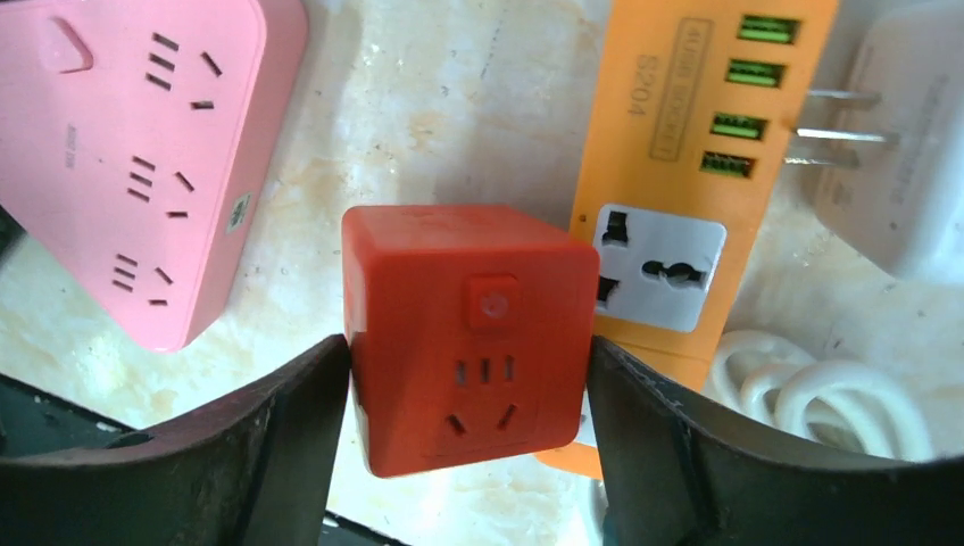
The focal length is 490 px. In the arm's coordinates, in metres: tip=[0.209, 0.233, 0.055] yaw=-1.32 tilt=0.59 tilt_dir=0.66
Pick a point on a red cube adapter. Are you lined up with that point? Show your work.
Red cube adapter: pixel (470, 279)
Going straight down, the gripper lands at: (469, 344)
Offset right in the picture ≈ 0.007 m
Offset up in the picture ≈ 0.030 m
Picture right, in the arm's axes = (cos(yaw), sin(yaw)) = (cos(-1.32), sin(-1.32)) = (0.248, -0.969)
Picture up, in the arm's axes = (-sin(yaw), cos(yaw)) = (0.969, 0.248)
Move = offset right × picture right + offset up × picture up = 0.007 × (0.248, -0.969) + 0.030 × (0.969, 0.248) = (0.031, 0.001) m
Goal = tip + move = (0.209, 0.233) + (0.031, 0.001) = (0.240, 0.234) m
Length of the move = √(0.031² + 0.001²) = 0.031 m
Lined up (within 0.02 m)? 0.031 ≥ 0.02, so no
